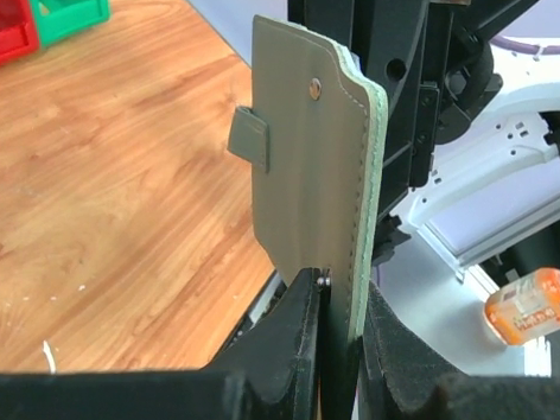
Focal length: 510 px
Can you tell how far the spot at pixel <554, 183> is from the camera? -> approximately 80.6 centimeters
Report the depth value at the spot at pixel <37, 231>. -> approximately 48.7 centimeters
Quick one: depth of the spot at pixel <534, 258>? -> approximately 236.9 centimeters
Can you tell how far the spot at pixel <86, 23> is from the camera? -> approximately 61.8 centimeters
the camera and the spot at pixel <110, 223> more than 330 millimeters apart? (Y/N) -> Y
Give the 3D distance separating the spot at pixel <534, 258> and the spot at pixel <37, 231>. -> approximately 239.2 centimeters
